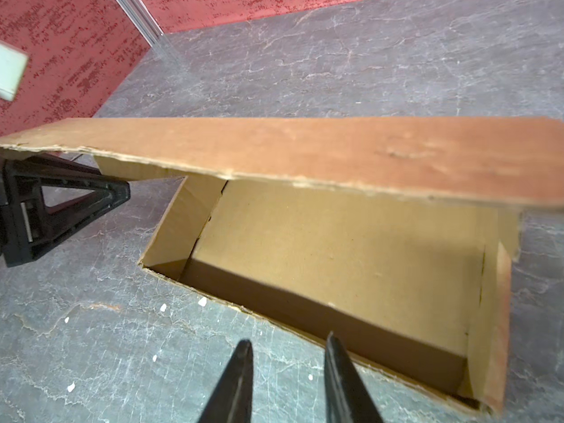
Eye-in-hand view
Relative to the camera, the spot at (289, 108) sits at a depth of 39.9 cm.
The spot at (476, 45) and the spot at (158, 101) differ in depth, and the closer of them is the spot at (476, 45).
The z-distance from the camera to the spot at (243, 74) is 48.6 cm.
The spot at (243, 74) and the spot at (541, 323) are 46.2 cm apart.
The z-distance from the camera to the spot at (85, 282) is 39.3 cm.
In the real scene, the spot at (280, 38) and the spot at (158, 101) are separated by 25.4 cm, point to point.
